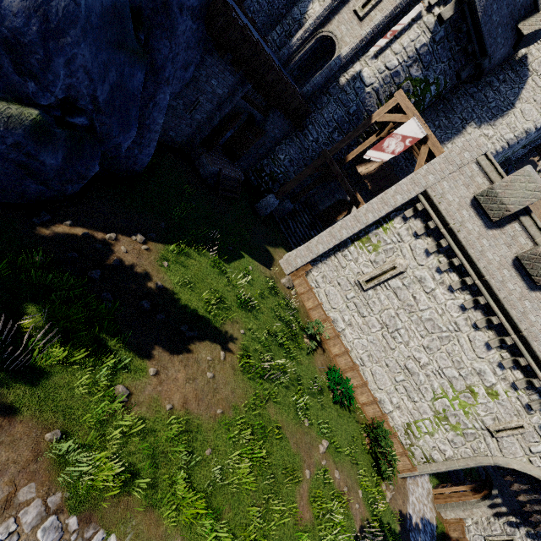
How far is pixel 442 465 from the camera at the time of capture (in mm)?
13734

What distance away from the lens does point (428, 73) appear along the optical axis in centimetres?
1493

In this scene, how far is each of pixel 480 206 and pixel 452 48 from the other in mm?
9350

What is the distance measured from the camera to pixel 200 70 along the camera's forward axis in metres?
10.5

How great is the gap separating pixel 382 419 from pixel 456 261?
8732 millimetres

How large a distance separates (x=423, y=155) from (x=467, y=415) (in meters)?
12.8

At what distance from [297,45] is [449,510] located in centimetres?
2956

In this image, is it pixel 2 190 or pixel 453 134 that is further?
pixel 453 134

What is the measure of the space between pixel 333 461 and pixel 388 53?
20.2 meters

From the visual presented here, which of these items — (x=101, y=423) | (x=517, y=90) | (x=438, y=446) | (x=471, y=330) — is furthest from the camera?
(x=517, y=90)

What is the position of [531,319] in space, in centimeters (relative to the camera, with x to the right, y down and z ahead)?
(1085, 202, 1126)

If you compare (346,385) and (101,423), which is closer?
(101,423)

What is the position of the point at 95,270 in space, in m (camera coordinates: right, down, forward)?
(-4.66, -0.01, 7.22)

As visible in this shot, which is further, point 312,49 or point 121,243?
point 312,49

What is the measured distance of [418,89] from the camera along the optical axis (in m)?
15.4

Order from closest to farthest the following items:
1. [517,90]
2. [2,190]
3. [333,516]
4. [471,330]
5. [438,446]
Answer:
[2,190] < [333,516] < [471,330] < [438,446] < [517,90]

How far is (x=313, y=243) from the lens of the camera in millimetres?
15117

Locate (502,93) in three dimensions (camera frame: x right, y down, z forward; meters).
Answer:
(13.47, -10.28, 15.70)

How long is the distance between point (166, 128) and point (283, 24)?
11697 mm

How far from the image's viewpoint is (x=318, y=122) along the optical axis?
16.7 meters

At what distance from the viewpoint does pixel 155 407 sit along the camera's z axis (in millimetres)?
6773

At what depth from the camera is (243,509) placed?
7.20m

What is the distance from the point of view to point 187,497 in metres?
6.21
